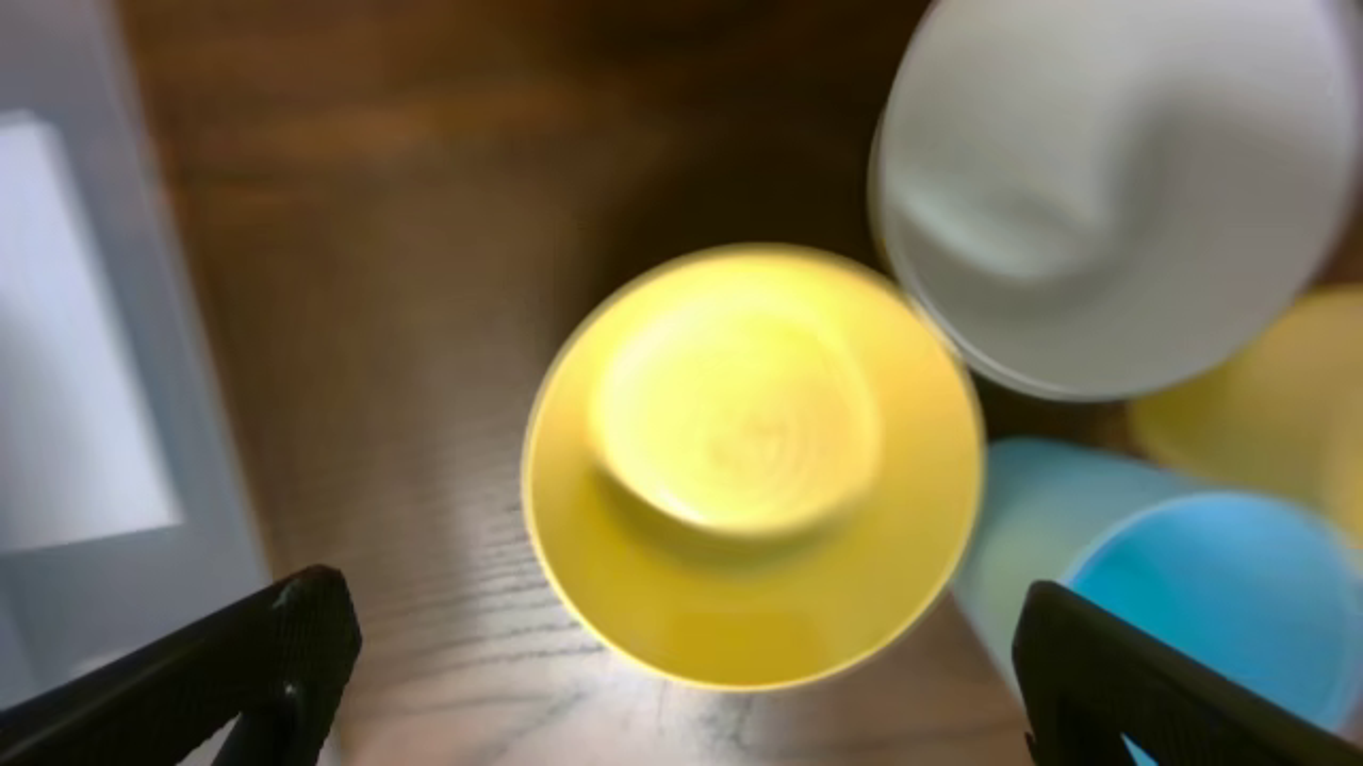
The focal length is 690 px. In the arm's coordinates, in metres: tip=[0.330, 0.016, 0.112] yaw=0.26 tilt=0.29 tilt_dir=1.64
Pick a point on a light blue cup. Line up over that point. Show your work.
Light blue cup: pixel (1204, 607)
Going straight down, the gripper lands at: (654, 438)
Error right in the picture ≈ 0.160 m
Error up in the picture ≈ -0.045 m
Picture right, in the arm's axes = (cos(yaw), sin(yaw)) = (cos(0.26), sin(0.26)) = (0.966, 0.257)
Picture up, in the arm's axes = (-sin(yaw), cos(yaw)) = (-0.257, 0.966)
Move = error right · picture right + error up · picture up = 0.160 · (0.966, 0.257) + (-0.045) · (-0.257, 0.966) = (0.166, -0.002) m
Goal = tip + move = (0.330, 0.016) + (0.166, -0.002) = (0.496, 0.014) m
Distance to move = √(0.166² + (-0.002)²) = 0.166 m
Lined up before the move (within 0.02 m)? 0.166 ≥ 0.02, so no
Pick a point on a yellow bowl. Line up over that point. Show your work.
Yellow bowl: pixel (750, 460)
Going straight down, the gripper lands at: (654, 438)
Error right in the picture ≈ 0.030 m
Error up in the picture ≈ -0.007 m
Picture right, in the arm's axes = (cos(yaw), sin(yaw)) = (cos(0.26), sin(0.26)) = (0.966, 0.257)
Picture up, in the arm's axes = (-sin(yaw), cos(yaw)) = (-0.257, 0.966)
Move = error right · picture right + error up · picture up = 0.030 · (0.966, 0.257) + (-0.007) · (-0.257, 0.966) = (0.031, 0.001) m
Goal = tip + move = (0.330, 0.016) + (0.031, 0.001) = (0.361, 0.017) m
Distance to move = √(0.031² + 0.001²) = 0.031 m
Lined up before the move (within 0.02 m)? 0.031 ≥ 0.02, so no
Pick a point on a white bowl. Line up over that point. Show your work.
White bowl: pixel (1108, 181)
Going straight down, the gripper lands at: (654, 438)
Error right in the picture ≈ 0.139 m
Error up in the picture ≈ 0.080 m
Picture right, in the arm's axes = (cos(yaw), sin(yaw)) = (cos(0.26), sin(0.26)) = (0.966, 0.257)
Picture up, in the arm's axes = (-sin(yaw), cos(yaw)) = (-0.257, 0.966)
Move = error right · picture right + error up · picture up = 0.139 · (0.966, 0.257) + 0.080 · (-0.257, 0.966) = (0.114, 0.113) m
Goal = tip + move = (0.330, 0.016) + (0.114, 0.113) = (0.444, 0.129) m
Distance to move = √(0.114² + 0.113²) = 0.161 m
Lined up before the move (within 0.02 m)? 0.161 ≥ 0.02, so no
